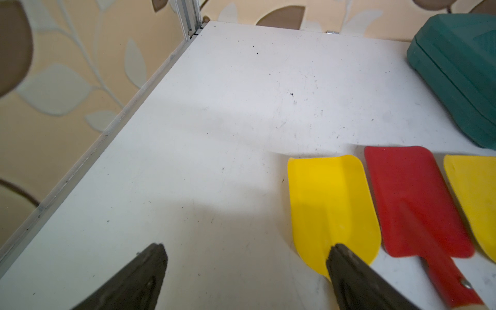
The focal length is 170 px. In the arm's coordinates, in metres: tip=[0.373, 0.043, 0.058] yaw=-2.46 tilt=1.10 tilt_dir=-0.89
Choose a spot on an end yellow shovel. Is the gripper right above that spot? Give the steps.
End yellow shovel: pixel (332, 204)
Spot straight below the gripper: (246, 263)
Error right in the image ≈ 0.071 m
Error up in the image ≈ 0.039 m
Image right, in the arm's axes = (cos(yaw), sin(yaw)) = (cos(-2.46), sin(-2.46)) = (-0.777, -0.630)
Image up, in the arm's axes = (-sin(yaw), cos(yaw)) = (0.630, -0.777)
Move = error right × image right + error up × image up = 0.071 × (-0.777, -0.630) + 0.039 × (0.630, -0.777) = (-0.031, -0.075) m
New position = tip + move = (0.373, 0.043) + (-0.031, -0.075) = (0.342, -0.032) m
Distance to move = √((-0.031)² + (-0.075)²) = 0.081 m
Lined up (within 0.02 m)? 0.081 ≥ 0.02, so no
